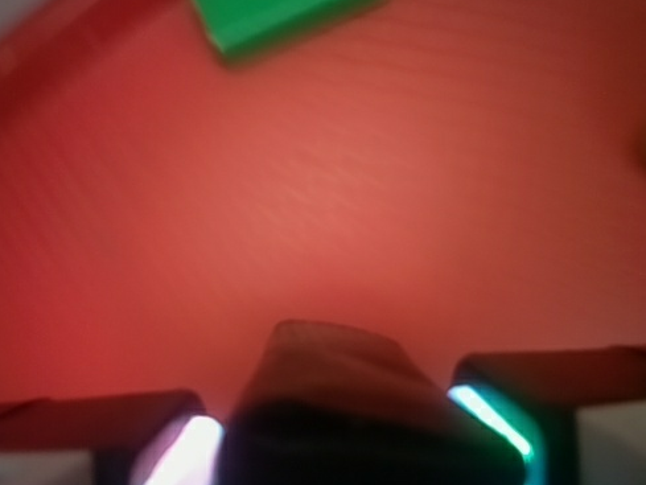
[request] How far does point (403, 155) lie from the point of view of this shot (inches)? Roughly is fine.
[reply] about 6 inches
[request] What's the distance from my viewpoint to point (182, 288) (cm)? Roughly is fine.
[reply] about 14 centimetres
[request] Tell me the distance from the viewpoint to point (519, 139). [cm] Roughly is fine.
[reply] about 14 centimetres
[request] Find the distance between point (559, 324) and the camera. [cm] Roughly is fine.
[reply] about 14 centimetres
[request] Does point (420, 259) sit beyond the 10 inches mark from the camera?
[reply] nope
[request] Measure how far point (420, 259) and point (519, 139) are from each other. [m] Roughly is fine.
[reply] about 0.05 metres
